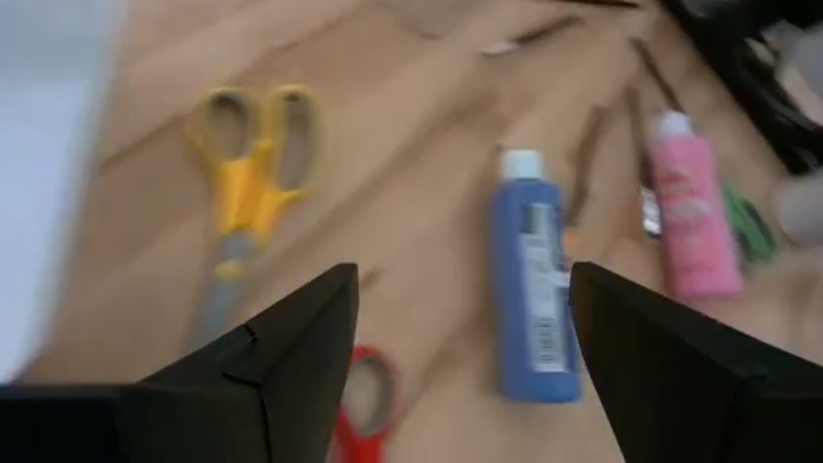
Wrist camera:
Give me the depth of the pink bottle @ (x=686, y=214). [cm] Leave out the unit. 40.1
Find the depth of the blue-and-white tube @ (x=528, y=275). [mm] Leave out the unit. 299
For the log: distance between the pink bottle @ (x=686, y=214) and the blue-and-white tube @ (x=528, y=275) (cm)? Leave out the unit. 18.8
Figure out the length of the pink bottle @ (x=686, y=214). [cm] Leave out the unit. 16.6
